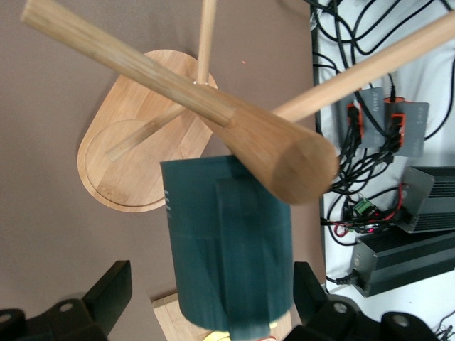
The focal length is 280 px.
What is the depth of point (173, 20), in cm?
31.0
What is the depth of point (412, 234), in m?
0.558
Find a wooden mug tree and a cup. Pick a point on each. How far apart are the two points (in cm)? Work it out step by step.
Wooden mug tree: at (213, 106), depth ≈ 11.5 cm
Cup: at (228, 249), depth ≈ 12.8 cm
Difference across the image ≈ 6.3 cm
Depth difference = 12.8 − 11.5 = 1.3 cm
Straight-line distance = √(difference across the image² + depth difference²) = √(6.3² + 1.3²) = 6.4 cm
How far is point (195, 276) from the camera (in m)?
0.145
